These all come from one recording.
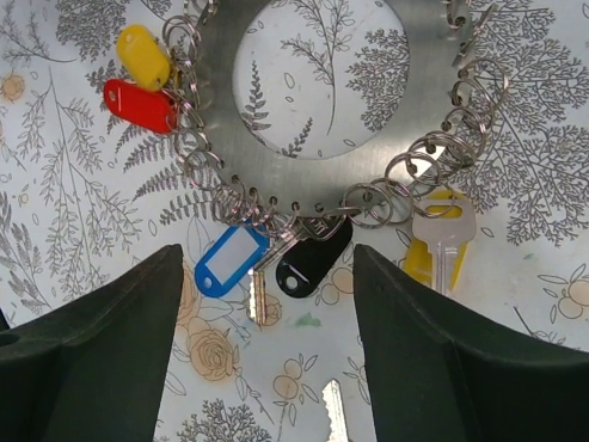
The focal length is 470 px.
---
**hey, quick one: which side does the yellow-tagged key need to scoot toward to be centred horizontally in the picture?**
Right.

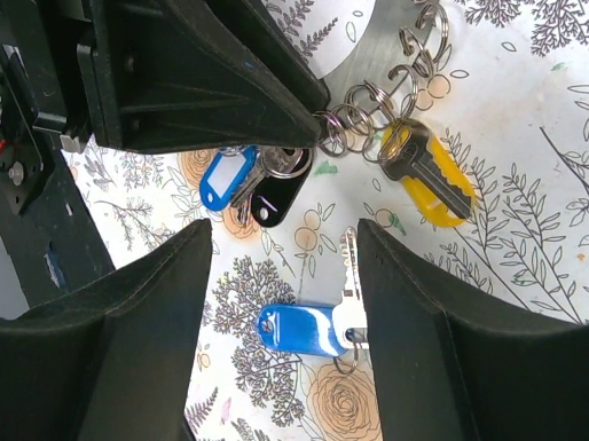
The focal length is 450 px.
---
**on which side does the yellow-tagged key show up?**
Right.

